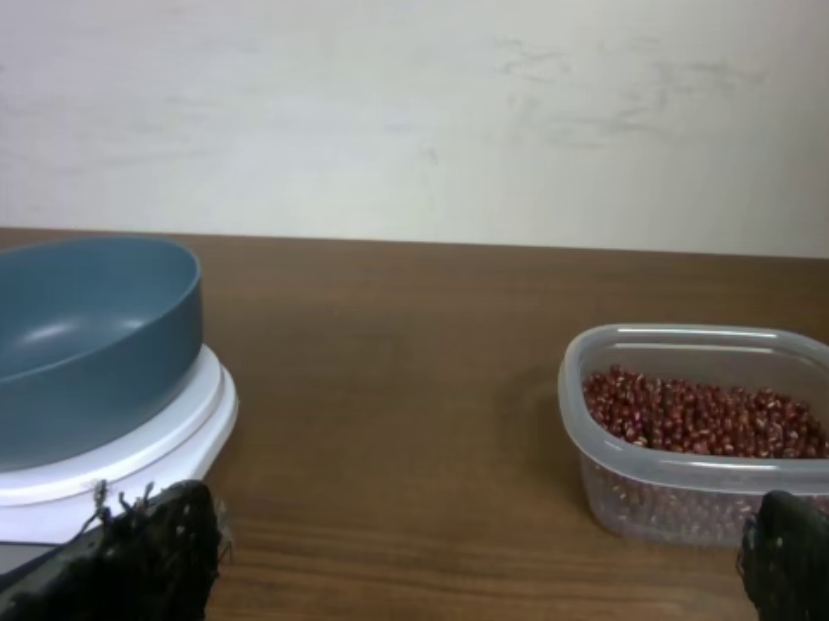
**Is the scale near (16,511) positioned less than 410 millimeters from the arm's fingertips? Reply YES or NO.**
YES

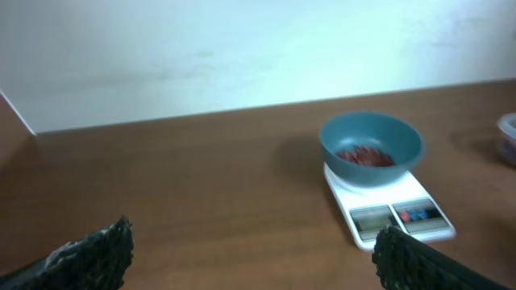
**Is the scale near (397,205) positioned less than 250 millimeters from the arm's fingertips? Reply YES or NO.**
NO

